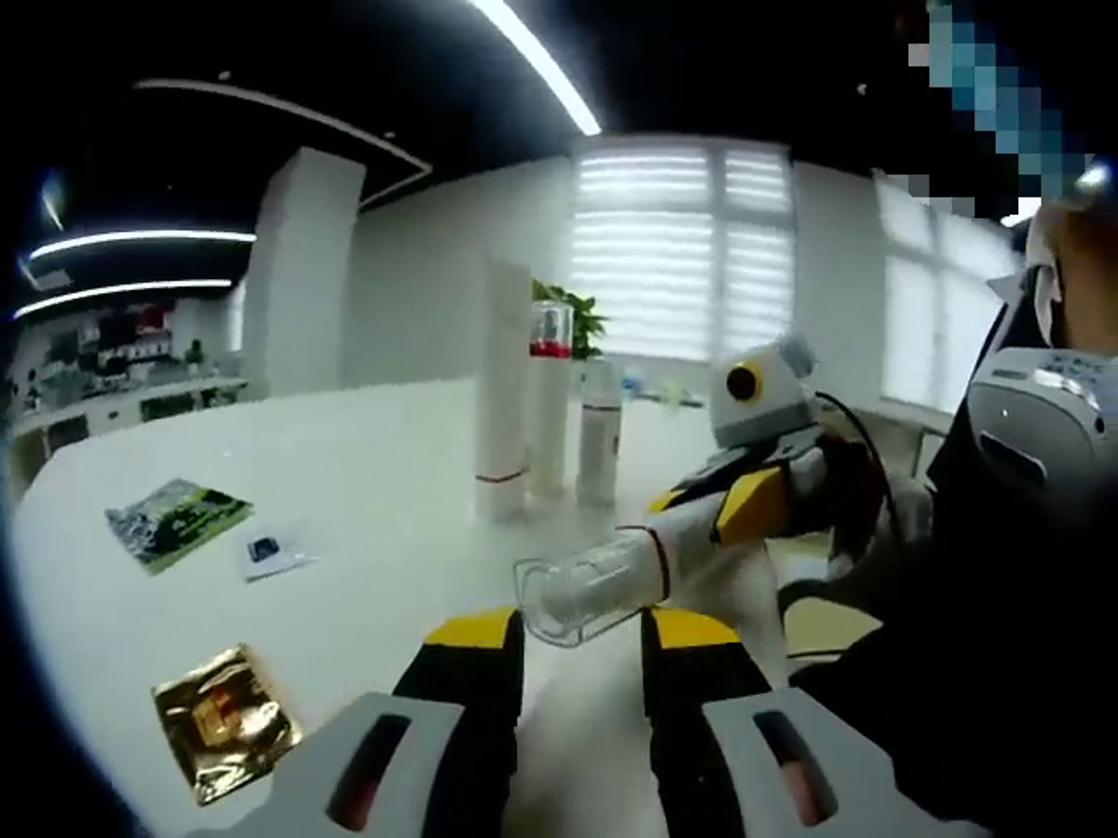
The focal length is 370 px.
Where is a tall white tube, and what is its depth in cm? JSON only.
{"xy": [507, 295], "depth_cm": 23.7}
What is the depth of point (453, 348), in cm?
291.7
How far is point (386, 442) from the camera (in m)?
0.46
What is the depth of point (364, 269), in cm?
315.4
